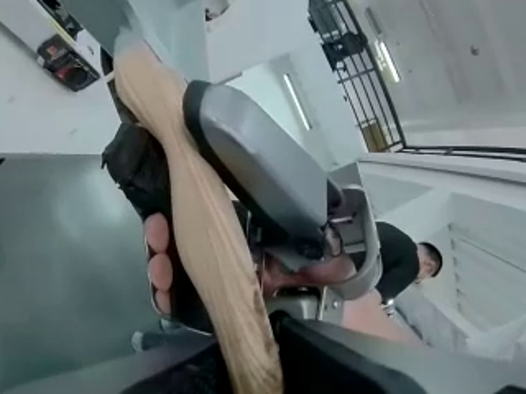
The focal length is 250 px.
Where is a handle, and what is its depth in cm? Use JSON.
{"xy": [209, 240], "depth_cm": 8.6}
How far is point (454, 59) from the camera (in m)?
3.80
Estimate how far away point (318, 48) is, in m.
3.94
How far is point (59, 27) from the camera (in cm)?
32.1
